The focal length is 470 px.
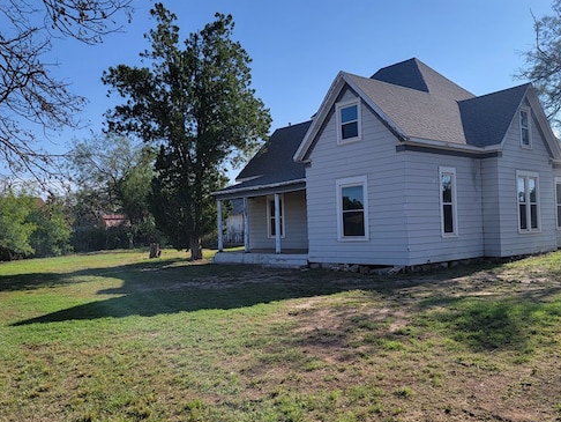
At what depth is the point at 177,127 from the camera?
1971 cm

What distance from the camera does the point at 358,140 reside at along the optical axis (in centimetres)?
1328

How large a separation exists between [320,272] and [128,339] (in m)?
8.08

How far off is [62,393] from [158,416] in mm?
1316

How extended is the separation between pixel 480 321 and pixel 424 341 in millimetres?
1303

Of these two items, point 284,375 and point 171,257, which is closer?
point 284,375

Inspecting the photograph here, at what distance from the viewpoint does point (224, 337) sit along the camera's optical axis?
21.1 feet

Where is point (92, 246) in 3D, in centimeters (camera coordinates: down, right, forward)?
(274, -1419, 3627)

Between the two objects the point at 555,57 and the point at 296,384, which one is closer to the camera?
the point at 296,384

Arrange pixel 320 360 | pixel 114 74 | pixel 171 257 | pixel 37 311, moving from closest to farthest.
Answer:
pixel 320 360, pixel 37 311, pixel 114 74, pixel 171 257

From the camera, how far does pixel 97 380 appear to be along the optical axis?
4.93 metres

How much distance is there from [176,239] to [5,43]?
16.6 m

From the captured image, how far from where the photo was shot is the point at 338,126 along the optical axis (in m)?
13.9

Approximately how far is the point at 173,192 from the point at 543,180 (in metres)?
14.6

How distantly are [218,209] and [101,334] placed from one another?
13.1m

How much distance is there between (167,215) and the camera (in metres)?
20.8

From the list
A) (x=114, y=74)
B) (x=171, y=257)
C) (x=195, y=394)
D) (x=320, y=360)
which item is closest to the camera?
(x=195, y=394)

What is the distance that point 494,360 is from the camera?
4822 mm

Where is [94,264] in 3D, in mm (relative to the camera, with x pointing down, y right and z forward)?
(2511, -8740, 22451)

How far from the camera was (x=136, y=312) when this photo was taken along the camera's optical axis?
869 centimetres

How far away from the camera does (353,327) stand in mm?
6608

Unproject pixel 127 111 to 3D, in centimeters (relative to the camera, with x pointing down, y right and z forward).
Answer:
(-414, -637, 2007)

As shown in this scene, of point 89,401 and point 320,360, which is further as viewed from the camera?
point 320,360
